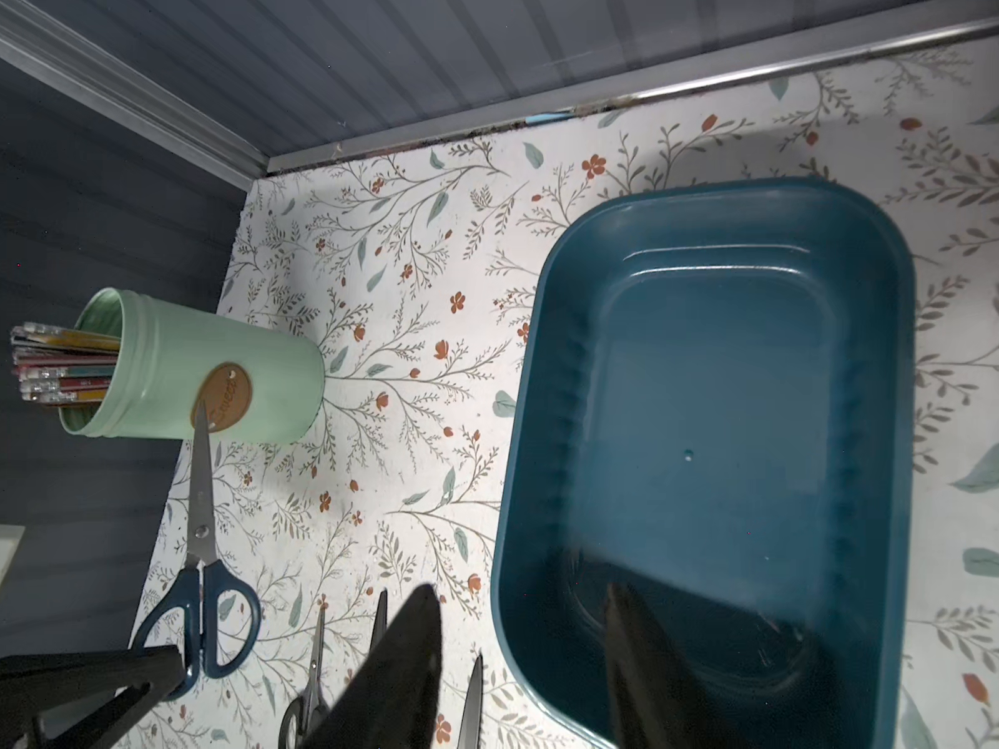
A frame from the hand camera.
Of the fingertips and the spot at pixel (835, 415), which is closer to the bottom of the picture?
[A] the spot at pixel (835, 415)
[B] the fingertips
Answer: B
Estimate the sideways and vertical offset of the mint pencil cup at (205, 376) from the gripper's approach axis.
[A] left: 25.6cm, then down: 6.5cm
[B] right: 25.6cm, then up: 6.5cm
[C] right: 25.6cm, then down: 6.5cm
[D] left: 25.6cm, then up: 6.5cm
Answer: A
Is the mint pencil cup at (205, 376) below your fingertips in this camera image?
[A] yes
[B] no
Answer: B
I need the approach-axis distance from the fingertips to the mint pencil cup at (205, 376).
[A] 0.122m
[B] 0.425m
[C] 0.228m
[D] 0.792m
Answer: C
